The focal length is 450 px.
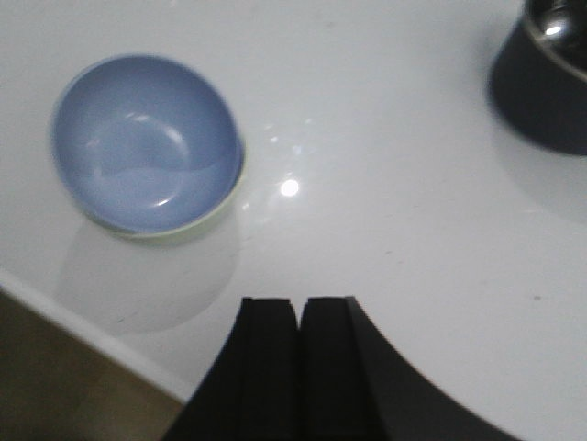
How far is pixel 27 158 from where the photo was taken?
409mm

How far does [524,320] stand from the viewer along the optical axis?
363 millimetres

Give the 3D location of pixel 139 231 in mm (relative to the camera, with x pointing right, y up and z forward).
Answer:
(-106, -15, 318)

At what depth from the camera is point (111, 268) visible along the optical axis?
1.189 ft

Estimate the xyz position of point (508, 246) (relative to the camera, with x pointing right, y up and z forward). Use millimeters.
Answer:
(190, -32, 396)

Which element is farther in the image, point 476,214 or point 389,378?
point 476,214

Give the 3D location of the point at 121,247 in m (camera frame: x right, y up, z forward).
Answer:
(-0.139, -0.031, 0.372)

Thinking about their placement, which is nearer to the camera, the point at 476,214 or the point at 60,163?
the point at 60,163

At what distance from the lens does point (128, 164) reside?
36.7 centimetres

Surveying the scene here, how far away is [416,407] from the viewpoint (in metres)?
0.076

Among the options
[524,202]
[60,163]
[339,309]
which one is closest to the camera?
[339,309]

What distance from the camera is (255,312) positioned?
0.348 feet

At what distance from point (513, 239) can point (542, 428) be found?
0.151 metres

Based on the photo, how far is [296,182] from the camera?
0.415 meters

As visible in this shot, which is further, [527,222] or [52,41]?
[52,41]

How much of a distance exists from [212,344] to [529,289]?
0.261 meters

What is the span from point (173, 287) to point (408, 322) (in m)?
0.187

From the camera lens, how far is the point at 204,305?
35.2 cm

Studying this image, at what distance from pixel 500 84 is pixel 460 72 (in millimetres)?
57

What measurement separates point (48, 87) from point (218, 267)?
26.1 centimetres

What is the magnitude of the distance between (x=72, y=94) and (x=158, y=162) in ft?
0.272

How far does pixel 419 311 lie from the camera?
36.1 cm

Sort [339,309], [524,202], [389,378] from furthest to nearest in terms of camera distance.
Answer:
[524,202] → [339,309] → [389,378]
